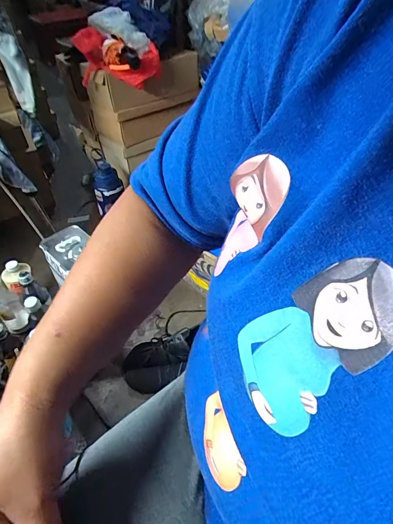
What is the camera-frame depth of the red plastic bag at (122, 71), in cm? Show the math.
Opposite edges: (74, 46), (155, 46)
Physical size across the line of sight ≈ 22.6 cm
Apparent size = 155 - 74 = 81 px
Focal length ≈ 340 px
Depth = focal length × physical size / apparent size = 340 × 22.6 / 81 = 94.9 cm
